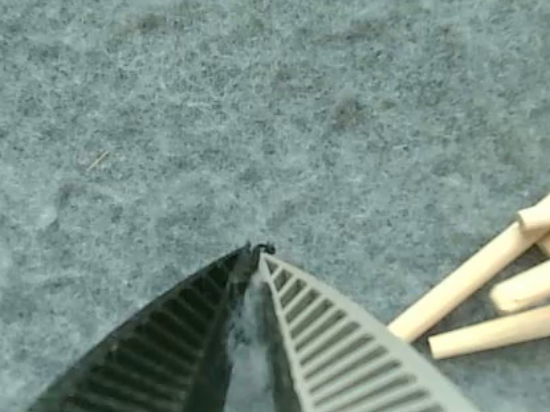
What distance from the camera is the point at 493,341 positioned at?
12.3 centimetres

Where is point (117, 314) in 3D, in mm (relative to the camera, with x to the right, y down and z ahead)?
(-35, 24, 135)

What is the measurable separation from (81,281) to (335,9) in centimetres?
8.4

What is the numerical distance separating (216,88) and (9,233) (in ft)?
0.192

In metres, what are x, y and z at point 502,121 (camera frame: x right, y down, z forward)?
(0.048, -0.018, 0.127)

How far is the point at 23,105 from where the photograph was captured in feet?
0.458

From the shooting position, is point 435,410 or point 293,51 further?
point 293,51

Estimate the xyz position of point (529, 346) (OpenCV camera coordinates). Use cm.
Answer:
(5.2, 2.9, 12.6)

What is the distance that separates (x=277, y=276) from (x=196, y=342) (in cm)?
2.2

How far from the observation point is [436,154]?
12.8cm

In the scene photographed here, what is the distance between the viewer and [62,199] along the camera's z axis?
138mm

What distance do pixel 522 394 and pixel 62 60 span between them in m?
0.124

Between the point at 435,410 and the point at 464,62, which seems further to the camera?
the point at 464,62

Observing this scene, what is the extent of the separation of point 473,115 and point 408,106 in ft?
0.045

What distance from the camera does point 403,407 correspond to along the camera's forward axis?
0.084 meters

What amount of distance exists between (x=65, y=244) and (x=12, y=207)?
0.016 meters

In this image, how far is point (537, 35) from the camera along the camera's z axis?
126 mm

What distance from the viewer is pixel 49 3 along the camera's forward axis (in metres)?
0.140

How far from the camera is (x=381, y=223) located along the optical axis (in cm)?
12.9

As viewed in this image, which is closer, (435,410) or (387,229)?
(435,410)

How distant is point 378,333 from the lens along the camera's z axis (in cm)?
9.8
